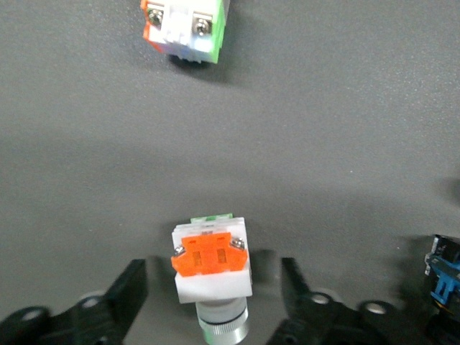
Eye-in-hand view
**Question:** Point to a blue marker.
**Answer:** This photo doesn't show any blue marker.

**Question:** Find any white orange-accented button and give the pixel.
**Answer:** (211,261)

